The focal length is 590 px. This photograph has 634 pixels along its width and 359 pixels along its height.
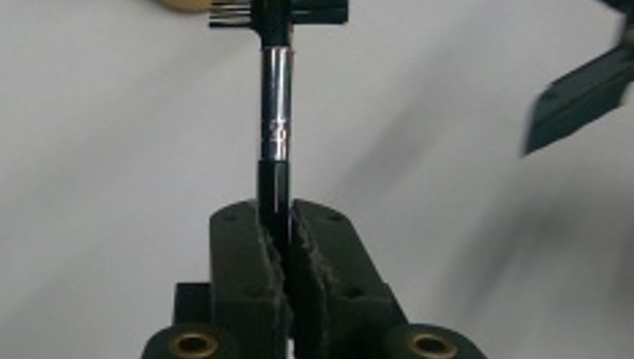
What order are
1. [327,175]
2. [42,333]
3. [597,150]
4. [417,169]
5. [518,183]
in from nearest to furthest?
[42,333] < [327,175] < [417,169] < [518,183] < [597,150]

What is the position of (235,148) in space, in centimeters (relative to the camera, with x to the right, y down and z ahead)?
(-3.9, -1.4, 27.4)

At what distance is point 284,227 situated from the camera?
0.381 ft

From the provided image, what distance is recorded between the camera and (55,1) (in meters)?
0.287

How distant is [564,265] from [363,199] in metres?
0.108

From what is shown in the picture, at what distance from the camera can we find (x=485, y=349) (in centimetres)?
26.0

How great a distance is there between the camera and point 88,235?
217 millimetres

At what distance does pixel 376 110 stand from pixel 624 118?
0.187 metres

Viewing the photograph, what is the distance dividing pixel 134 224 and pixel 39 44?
4.23 inches

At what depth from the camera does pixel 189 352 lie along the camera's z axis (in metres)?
0.071

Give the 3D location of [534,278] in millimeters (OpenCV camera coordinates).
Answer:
(101, 48, 297)

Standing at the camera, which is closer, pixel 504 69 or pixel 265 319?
pixel 265 319

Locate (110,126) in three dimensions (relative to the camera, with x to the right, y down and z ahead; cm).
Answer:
(-9.2, -2.4, 25.3)

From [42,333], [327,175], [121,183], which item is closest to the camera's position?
[42,333]

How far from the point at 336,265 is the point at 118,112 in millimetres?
198

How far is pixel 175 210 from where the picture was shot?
0.240m

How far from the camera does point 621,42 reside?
0.220 meters

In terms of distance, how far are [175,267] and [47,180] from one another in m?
0.063

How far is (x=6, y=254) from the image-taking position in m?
0.200

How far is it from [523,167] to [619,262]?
67mm

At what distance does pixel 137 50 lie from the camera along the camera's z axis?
288mm

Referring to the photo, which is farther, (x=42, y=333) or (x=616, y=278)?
(x=616, y=278)
